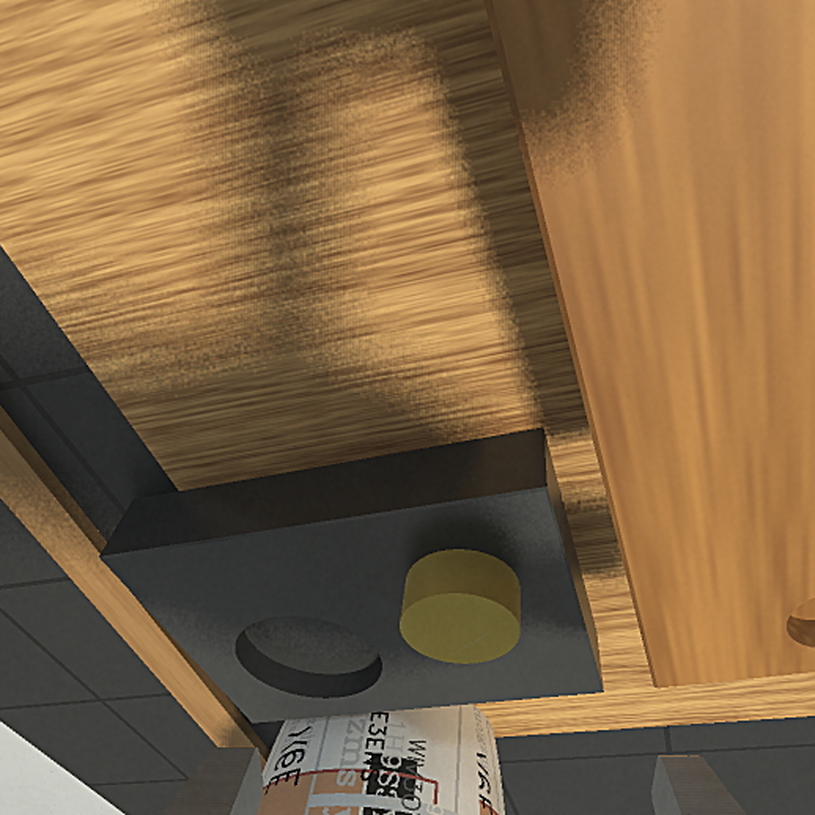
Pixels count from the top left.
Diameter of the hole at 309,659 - 3.5 cm
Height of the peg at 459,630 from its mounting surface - 1.0 cm
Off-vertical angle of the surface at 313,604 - 90 deg
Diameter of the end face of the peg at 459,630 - 2.3 cm
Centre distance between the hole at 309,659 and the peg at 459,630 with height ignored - 4.7 cm
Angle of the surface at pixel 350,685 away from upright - 0 deg
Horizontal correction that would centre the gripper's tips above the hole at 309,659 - 4.7 cm
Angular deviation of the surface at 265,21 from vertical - 90 deg
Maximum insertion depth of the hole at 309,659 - 0.7 cm
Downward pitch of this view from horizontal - 51 deg
